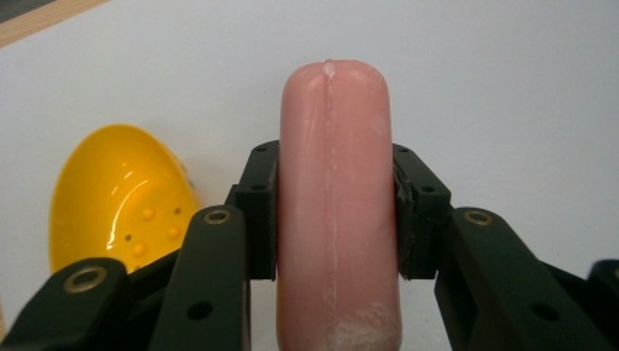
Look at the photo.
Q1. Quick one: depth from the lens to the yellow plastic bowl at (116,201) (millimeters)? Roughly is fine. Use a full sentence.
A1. The yellow plastic bowl at (116,201) has a depth from the camera of 186 mm.

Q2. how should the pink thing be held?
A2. gently, without squeezing too hard

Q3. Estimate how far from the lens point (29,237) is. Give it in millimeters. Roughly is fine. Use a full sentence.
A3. From the lens, point (29,237) is about 210 mm away.

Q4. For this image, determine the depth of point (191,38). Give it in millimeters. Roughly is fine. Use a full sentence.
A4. The depth of point (191,38) is 272 mm.

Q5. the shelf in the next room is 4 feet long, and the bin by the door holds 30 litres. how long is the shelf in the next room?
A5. 4 feet

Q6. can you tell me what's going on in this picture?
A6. a dark gripper is holding a rounded pink thing between its jaws, over a plain white surface. off to the left there's a yellow item with a few little holes in it.

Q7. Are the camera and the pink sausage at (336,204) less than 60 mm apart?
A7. No.

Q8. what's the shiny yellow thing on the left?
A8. it's a bowl-like dish with small holes in it.

